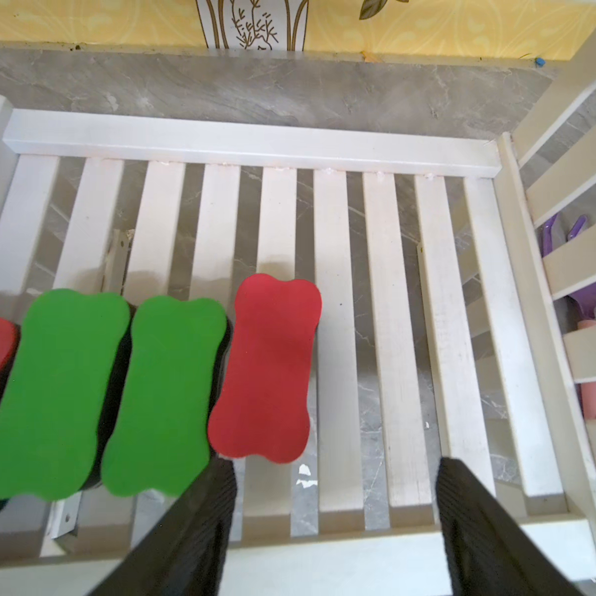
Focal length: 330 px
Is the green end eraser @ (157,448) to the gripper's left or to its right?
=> left
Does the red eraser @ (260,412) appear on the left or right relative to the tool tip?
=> left
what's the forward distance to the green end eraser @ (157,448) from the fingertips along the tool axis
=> approximately 2.1 cm
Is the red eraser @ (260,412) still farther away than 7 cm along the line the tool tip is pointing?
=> nope
